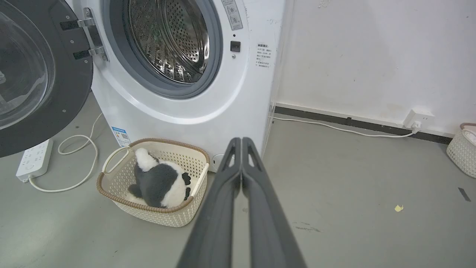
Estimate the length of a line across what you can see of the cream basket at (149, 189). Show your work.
Physical span ≈ 25.4 cm
Endpoints: (141, 219), (164, 140)
Span in pixels = √((164 − 141)² + (219 − 140)²) = 82 px
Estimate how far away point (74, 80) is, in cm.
48.7
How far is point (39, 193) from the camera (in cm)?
63.0
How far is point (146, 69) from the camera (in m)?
0.577
